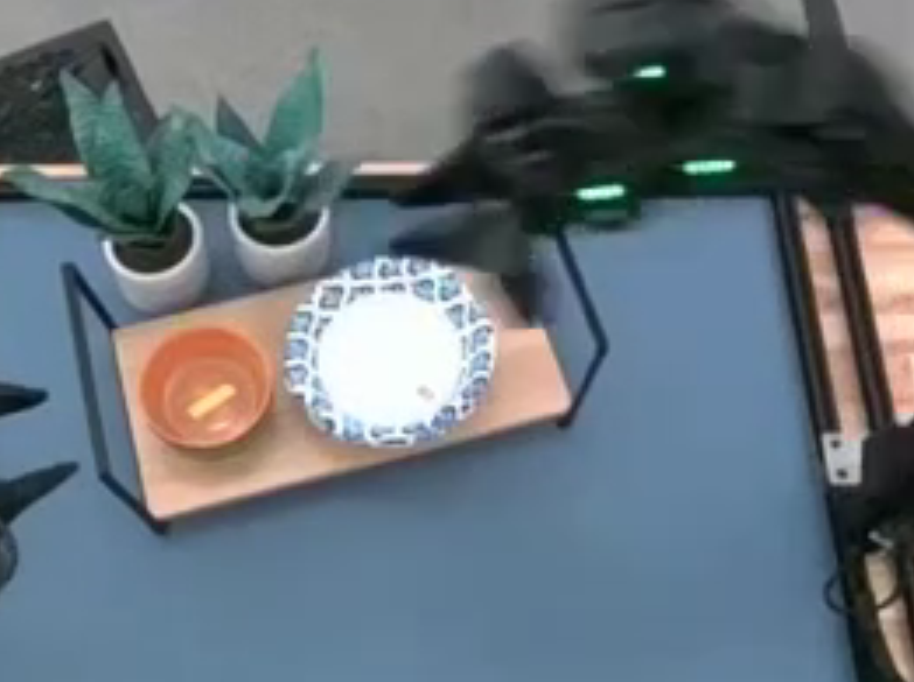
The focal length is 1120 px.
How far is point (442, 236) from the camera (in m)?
0.645
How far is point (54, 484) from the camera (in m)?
0.693
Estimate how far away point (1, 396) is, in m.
0.703
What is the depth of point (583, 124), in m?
0.621
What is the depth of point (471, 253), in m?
0.596
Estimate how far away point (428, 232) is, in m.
0.656
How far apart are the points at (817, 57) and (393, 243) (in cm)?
25.2
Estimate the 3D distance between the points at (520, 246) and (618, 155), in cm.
7.5
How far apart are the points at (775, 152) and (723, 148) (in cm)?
2.5
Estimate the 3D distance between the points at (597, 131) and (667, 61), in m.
0.079
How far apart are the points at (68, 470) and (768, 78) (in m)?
0.465
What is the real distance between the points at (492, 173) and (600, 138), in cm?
9.8
